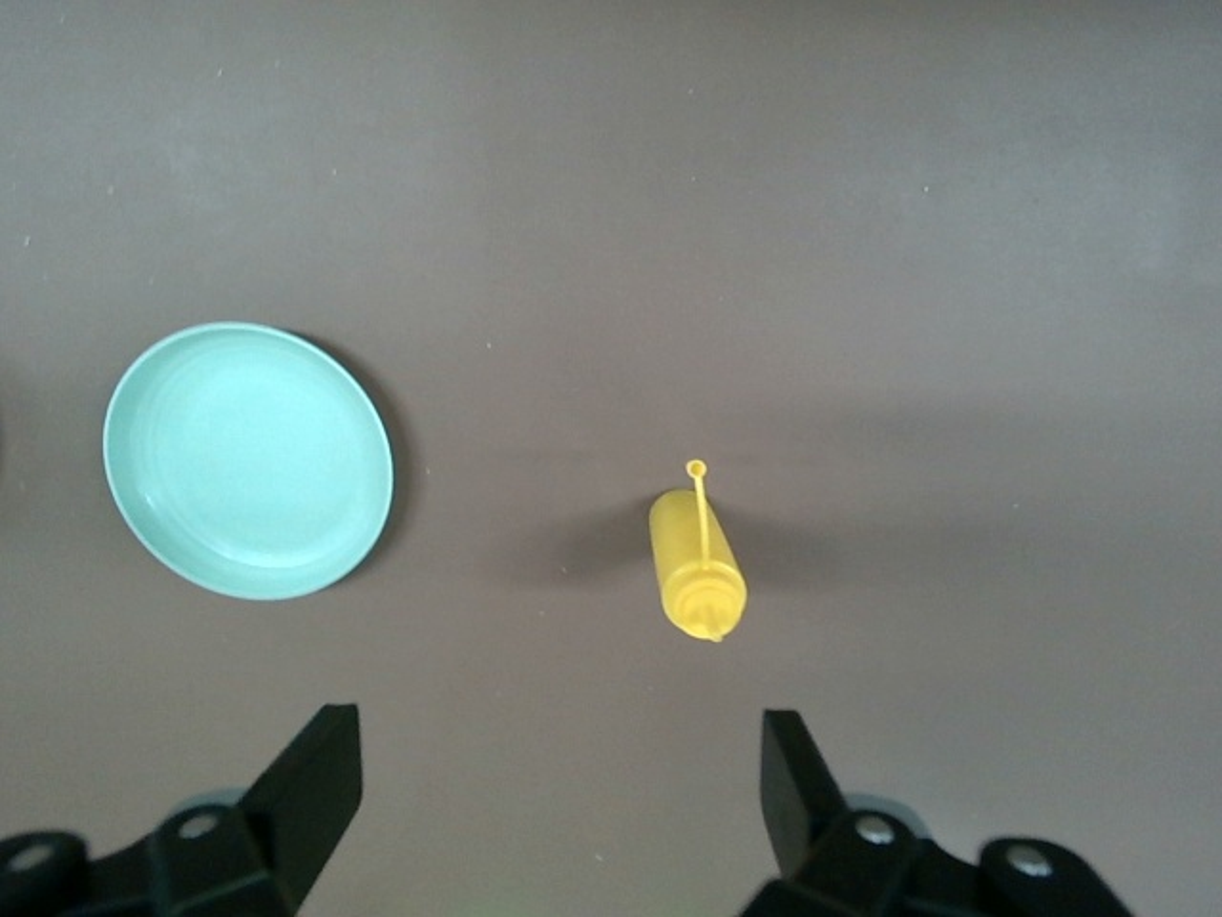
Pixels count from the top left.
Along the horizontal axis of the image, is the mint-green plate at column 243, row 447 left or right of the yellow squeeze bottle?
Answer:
Left
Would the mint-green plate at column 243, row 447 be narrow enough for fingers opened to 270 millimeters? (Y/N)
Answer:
Y
